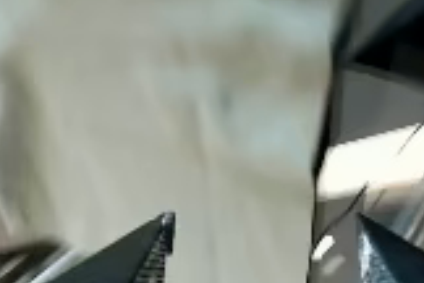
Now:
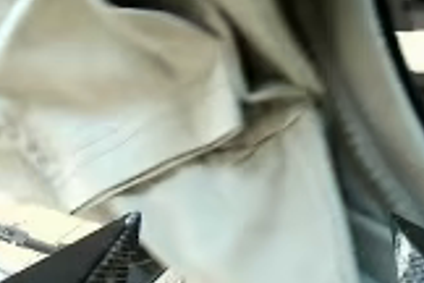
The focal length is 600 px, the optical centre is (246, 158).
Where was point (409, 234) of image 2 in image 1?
on the gripper
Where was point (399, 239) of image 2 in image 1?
on the gripper
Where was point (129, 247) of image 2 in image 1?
on the gripper
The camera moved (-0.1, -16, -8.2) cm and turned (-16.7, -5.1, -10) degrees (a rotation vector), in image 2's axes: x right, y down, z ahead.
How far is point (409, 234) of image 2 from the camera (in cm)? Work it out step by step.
Match in image 1: it moves with the camera, so can't triangulate
Depth ≈ 15.1 cm
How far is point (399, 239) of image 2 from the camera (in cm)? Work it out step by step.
Match in image 1: it moves with the camera, so can't triangulate
Depth ≈ 15.9 cm
